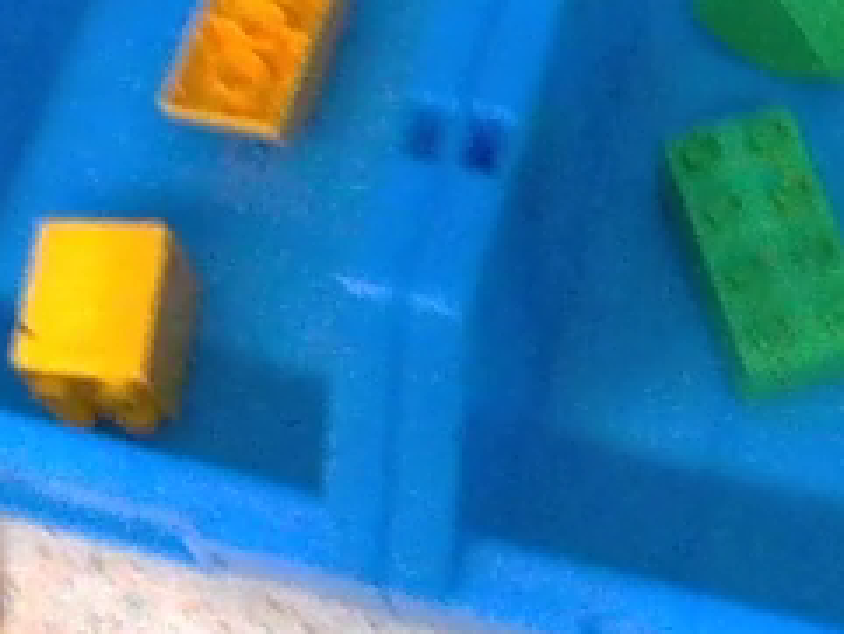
For a vector drawn from the green lego at pixel (789,292) to the yellow-orange lego at pixel (274,5) in image coordinates, does its horizontal component point left or right? left
Does nudging the green lego at pixel (789,292) toward the right edge of the picture mean closing in on the yellow-orange lego at pixel (274,5) sideways? no
